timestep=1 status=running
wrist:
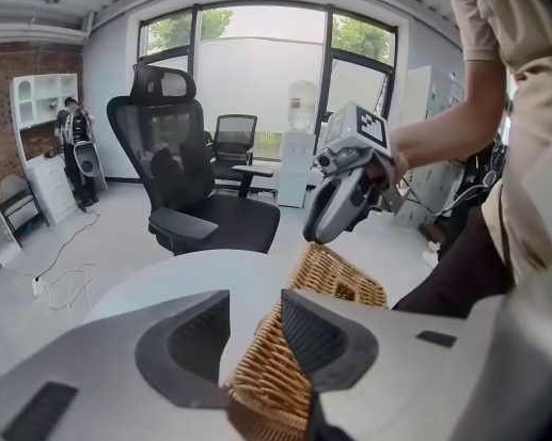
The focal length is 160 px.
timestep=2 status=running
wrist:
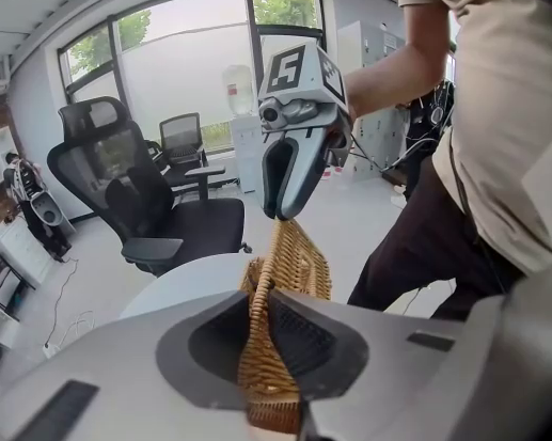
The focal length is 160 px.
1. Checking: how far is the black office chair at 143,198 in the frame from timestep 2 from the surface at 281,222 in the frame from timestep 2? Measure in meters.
0.82m
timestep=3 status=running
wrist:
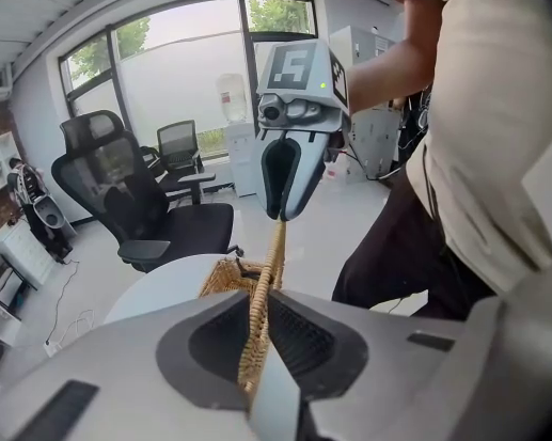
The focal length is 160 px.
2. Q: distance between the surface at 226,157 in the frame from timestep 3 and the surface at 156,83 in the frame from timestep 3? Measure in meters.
1.39m
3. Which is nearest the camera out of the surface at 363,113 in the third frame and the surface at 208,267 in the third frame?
The surface at 208,267 in the third frame
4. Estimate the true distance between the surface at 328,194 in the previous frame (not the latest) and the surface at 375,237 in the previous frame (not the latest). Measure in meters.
0.71m
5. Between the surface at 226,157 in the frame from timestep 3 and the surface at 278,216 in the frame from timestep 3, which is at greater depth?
The surface at 226,157 in the frame from timestep 3
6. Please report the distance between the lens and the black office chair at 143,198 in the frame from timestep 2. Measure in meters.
0.64m
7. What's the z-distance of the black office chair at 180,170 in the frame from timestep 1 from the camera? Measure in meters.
0.68m
